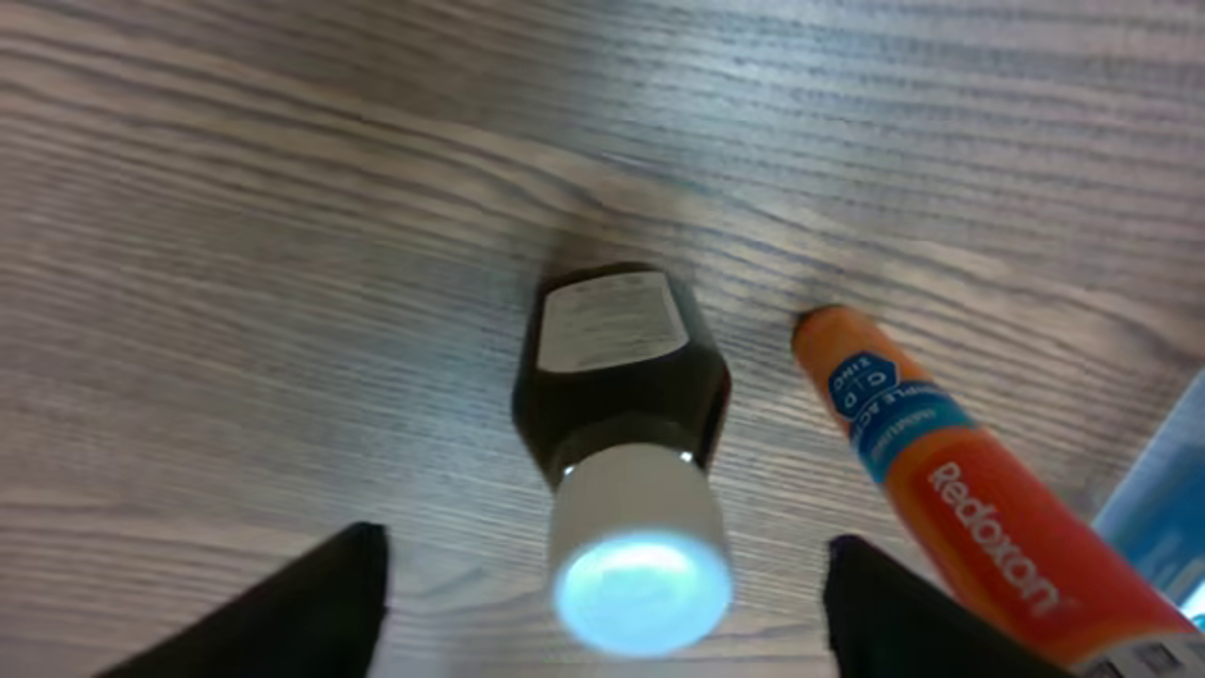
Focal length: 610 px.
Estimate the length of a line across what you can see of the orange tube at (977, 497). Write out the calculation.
Actual span ≈ 2.6 cm
Edge pixels: (926, 552), (1013, 460)
Span in pixels = √((1013 − 926)² + (552 − 460)²) = 127 px
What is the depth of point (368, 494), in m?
0.22
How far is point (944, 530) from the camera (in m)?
0.12
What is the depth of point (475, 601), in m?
0.25
